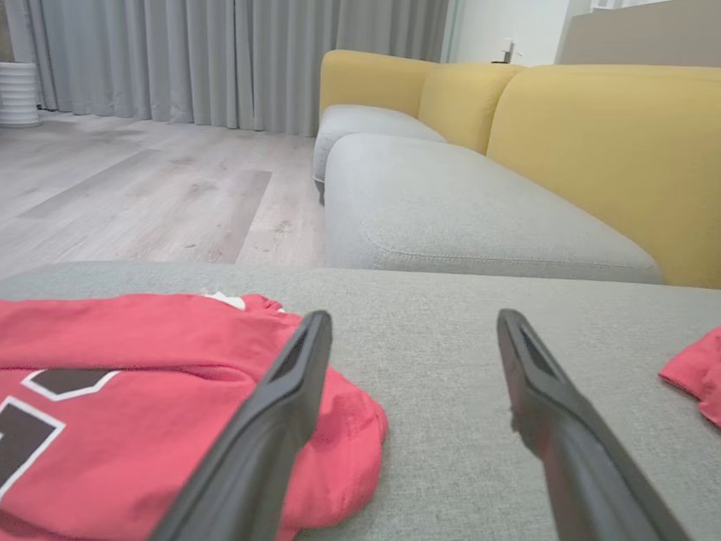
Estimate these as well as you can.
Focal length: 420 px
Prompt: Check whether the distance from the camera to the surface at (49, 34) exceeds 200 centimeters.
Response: Yep

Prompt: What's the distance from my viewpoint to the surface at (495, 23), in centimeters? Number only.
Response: 234.0

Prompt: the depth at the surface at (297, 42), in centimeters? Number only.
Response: 334.6

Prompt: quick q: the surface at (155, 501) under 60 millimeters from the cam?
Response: Nope

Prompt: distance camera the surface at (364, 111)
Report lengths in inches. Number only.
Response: 90.6

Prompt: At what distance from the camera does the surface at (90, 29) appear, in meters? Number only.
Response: 3.214

